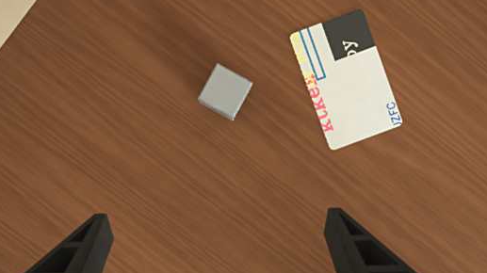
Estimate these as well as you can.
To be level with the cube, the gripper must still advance 110 millimeters.
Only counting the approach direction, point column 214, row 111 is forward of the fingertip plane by 127 millimeters.
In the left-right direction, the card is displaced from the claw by 87 millimeters to the right.
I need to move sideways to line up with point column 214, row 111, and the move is 5 millimeters to the left.
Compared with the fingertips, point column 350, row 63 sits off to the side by 90 millimeters to the right.
